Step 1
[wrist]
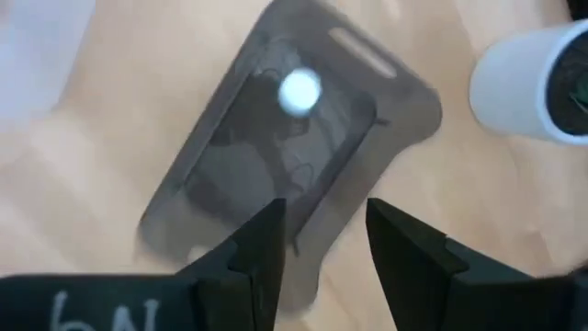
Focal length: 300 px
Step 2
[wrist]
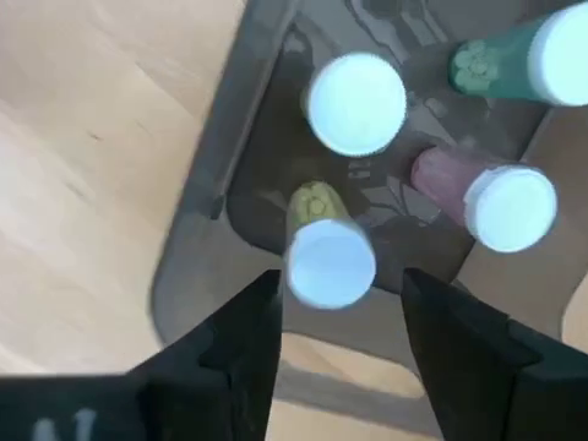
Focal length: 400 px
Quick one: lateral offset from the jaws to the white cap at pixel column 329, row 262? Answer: Roughly 5 millimetres left for the white cap at pixel column 329, row 262.
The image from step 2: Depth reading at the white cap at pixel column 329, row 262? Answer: I'd say 109 millimetres.
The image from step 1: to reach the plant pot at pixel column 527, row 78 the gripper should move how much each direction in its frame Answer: The plant pot at pixel column 527, row 78 is 188 millimetres right, 38 millimetres up and 164 millimetres forward.
